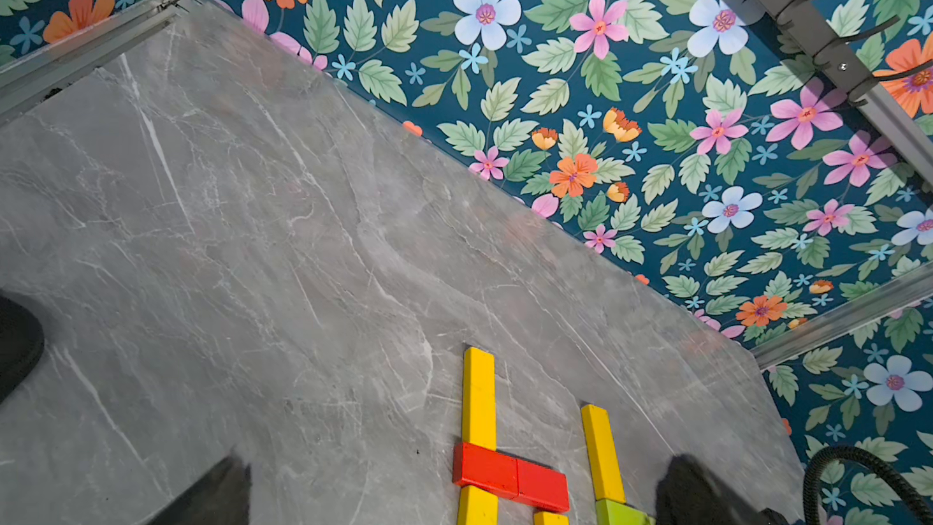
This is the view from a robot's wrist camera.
Along the gripper's pointing direction, would the short yellow block at column 603, row 456 lie beyond a 420 mm advance? (yes/no) No
What side-to-side motion aligns the claw with the short yellow block at column 603, row 456 (mm)? 144 to the right
Do you know how far the fingertips are from the red block at column 484, row 469 (mm)? Number only. 303
